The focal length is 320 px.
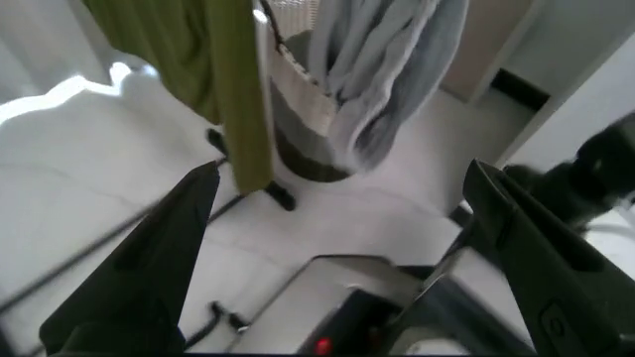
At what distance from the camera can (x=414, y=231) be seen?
99.8 centimetres

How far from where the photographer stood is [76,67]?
1.09m

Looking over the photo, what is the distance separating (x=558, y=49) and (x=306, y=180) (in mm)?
1104

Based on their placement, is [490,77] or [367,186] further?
[490,77]

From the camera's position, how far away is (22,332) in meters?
0.73

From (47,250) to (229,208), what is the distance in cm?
48.0

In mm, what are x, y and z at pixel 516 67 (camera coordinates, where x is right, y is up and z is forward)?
(856, 476, 1361)

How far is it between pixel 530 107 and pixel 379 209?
924mm

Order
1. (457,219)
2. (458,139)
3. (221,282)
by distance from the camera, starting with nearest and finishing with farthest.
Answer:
1. (221,282)
2. (457,219)
3. (458,139)

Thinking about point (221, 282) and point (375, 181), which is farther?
point (375, 181)

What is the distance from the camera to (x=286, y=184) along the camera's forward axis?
1.04m

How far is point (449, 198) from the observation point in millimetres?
1080

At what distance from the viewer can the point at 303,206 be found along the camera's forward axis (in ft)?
3.29

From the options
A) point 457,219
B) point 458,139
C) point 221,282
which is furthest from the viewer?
point 458,139

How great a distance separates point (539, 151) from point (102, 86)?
1365 millimetres

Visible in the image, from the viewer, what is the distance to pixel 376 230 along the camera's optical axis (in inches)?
38.83

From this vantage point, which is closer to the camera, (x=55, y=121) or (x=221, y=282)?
(x=221, y=282)

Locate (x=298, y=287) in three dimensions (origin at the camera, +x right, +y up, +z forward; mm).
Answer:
(-33, -204, 610)

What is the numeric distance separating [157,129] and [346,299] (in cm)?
87.4

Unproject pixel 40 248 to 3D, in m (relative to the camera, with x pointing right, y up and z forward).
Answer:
(-0.727, -0.183, 0.841)

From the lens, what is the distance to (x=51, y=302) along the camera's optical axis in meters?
0.77

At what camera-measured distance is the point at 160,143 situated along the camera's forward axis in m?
1.07

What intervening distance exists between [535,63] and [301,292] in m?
1.35
